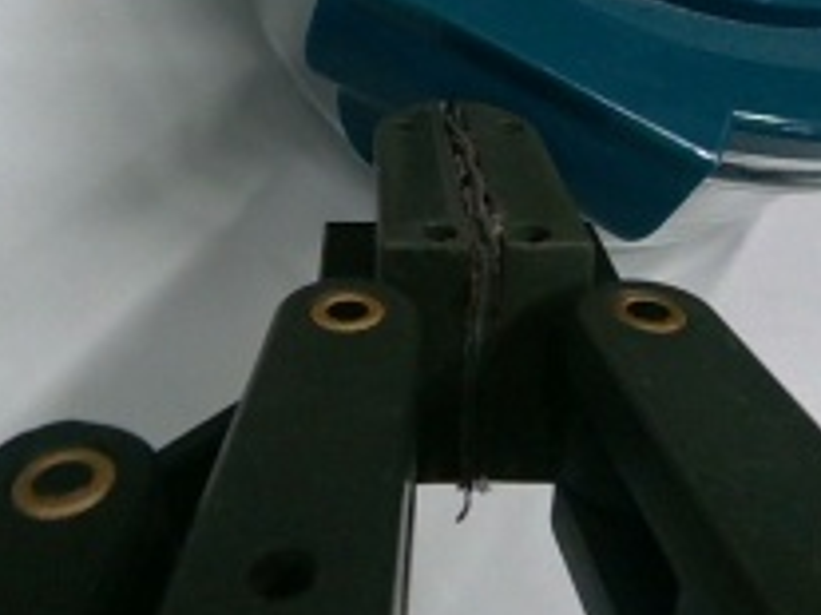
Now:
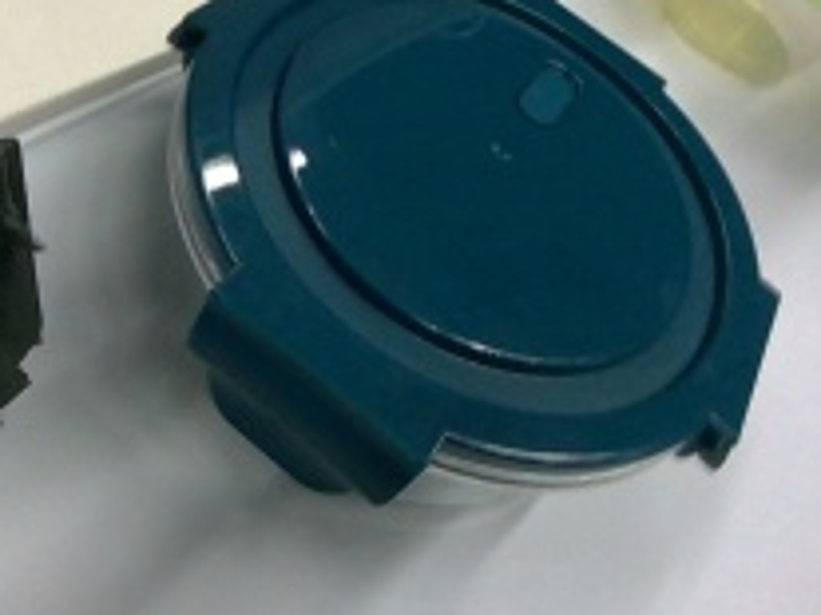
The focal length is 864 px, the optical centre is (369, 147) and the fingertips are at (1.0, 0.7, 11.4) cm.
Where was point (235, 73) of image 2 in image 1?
out of view
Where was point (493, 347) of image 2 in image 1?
out of view
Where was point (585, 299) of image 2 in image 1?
out of view
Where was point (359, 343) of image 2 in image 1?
[563, 1]
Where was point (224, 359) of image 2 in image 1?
[358, 66]
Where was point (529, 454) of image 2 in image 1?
out of view
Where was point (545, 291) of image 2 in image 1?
out of view
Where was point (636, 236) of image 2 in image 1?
out of view
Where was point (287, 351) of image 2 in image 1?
[462, 17]
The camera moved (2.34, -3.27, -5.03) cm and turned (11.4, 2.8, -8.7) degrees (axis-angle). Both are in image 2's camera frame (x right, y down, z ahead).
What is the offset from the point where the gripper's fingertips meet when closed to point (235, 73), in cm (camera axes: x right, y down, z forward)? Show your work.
Match in image 1: out of view, so can't triangulate
Depth ≈ 19.3 cm
Right of the camera = (x - centre x) * depth / focal length = (235 - 369) * 19.3 / 864 = -3.0 cm
Down from the camera = (y - centre y) * depth / focal length = (73 - 147) * 19.3 / 864 = -1.7 cm
Offset = (right, down, depth) - fingertips = (-3.0, -1.7, 19.3) - (1.0, 0.7, 11.4) = (-4.0, -2.4, 7.9) cm
Would the fingertips close on that exact spot? no
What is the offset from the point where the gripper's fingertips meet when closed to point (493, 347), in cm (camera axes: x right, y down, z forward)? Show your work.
Match in image 1: out of view, so can't triangulate
Depth ≈ 16.9 cm
Right of the camera = (x - centre x) * depth / focal length = (493 - 369) * 16.9 / 864 = 2.4 cm
Down from the camera = (y - centre y) * depth / focal length = (347 - 147) * 16.9 / 864 = 3.9 cm
Offset = (right, down, depth) - fingertips = (2.4, 3.9, 16.9) - (1.0, 0.7, 11.4) = (1.4, 3.2, 5.5) cm
Would the fingertips close on that exact spot? no
